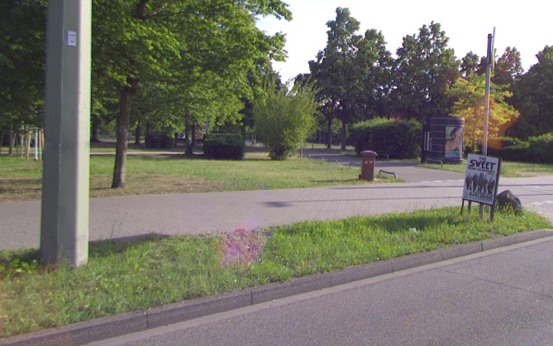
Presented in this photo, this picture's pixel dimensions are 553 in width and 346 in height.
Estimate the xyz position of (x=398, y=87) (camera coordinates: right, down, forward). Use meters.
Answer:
(12.73, -8.56, 49.29)

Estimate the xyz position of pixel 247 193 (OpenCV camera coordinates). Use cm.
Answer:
(-61, 43, 1094)

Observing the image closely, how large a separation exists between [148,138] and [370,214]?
1377 inches

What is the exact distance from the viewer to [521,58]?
51.4 meters

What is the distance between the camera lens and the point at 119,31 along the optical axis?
932 cm

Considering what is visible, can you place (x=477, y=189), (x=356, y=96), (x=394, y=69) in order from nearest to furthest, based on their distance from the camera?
(x=477, y=189) → (x=356, y=96) → (x=394, y=69)

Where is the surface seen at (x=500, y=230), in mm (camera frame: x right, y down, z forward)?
(3728, 920, 7783)

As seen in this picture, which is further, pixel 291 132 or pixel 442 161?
pixel 291 132

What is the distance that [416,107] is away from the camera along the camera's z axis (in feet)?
153

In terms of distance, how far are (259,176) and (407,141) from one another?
19.2m

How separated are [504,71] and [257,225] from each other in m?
51.4

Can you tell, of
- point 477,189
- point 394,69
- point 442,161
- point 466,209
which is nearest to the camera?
point 477,189

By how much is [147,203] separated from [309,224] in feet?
11.0

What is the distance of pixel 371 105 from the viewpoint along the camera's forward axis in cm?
4822

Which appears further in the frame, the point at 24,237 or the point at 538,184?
the point at 538,184

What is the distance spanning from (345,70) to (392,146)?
62.7 feet

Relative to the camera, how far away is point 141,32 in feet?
30.2

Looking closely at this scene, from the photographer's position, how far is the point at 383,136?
31.3 m

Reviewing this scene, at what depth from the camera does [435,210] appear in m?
9.15

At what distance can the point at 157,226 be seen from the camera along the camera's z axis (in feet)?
23.6

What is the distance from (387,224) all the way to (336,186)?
499cm

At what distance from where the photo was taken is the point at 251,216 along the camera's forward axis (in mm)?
8141

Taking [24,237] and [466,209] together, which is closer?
[24,237]
